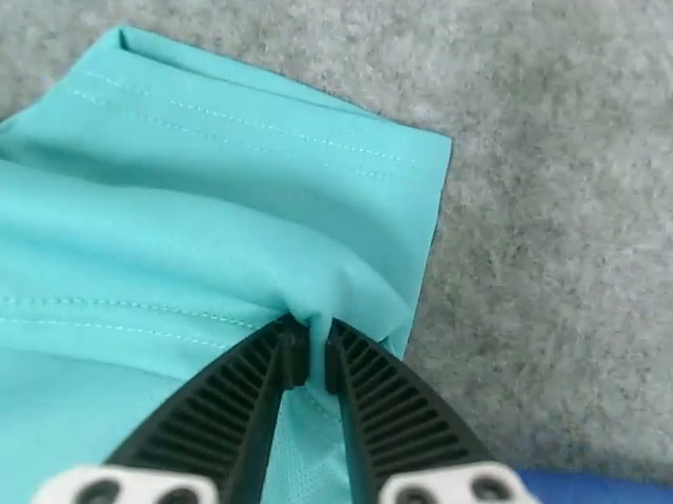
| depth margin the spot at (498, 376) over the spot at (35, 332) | 3.8 cm. |
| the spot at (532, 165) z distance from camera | 16.9 cm. |
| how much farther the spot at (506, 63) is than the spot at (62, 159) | 3.1 cm. |
